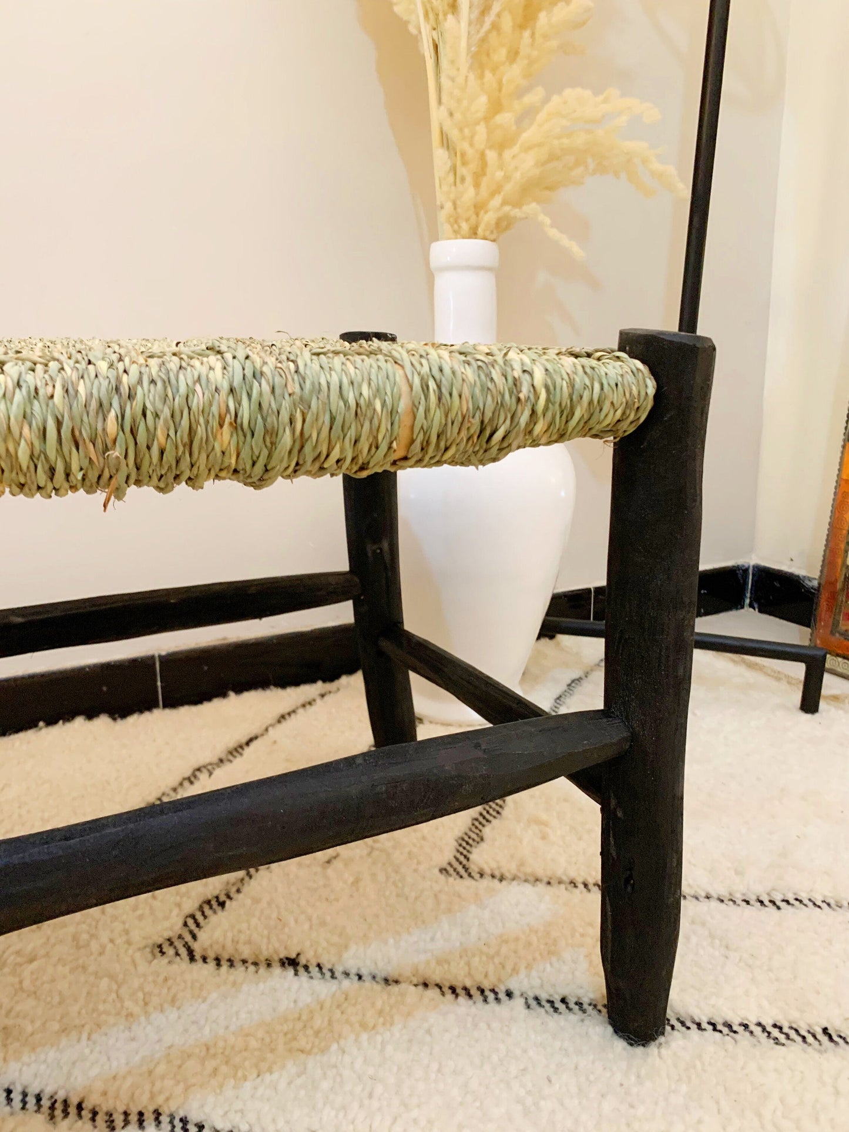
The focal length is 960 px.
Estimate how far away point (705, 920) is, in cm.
67.0
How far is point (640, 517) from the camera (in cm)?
53.4
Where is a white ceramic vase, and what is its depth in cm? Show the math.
Pixel: (480, 519)
Edges: (477, 240), (477, 719)
Size in the image = 719 - 240 = 479 px
Actual size ≈ 44.3 cm
Distance = focal length * actual size / size in the image = 960 * 44.3 / 479 = 88.8 cm
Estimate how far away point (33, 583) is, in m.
0.94
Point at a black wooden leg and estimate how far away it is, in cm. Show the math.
Pixel: (652, 676)
Edges: (630, 1038), (669, 336)
Size in the image = sqrt((669 - 630)^2 + (1038 - 336)^2) = 703 px
Actual size ≈ 39.9 cm
Distance = focal length * actual size / size in the image = 960 * 39.9 / 703 = 54.5 cm
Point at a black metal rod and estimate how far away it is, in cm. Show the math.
Pixel: (729, 647)
Edges: (546, 620), (824, 671)
Size in the image = sqrt((824 - 546)^2 + (671 - 620)^2) = 283 px
Actual size ≈ 29.0 cm
Distance = focal length * actual size / size in the image = 960 * 29.0 / 283 = 98.4 cm
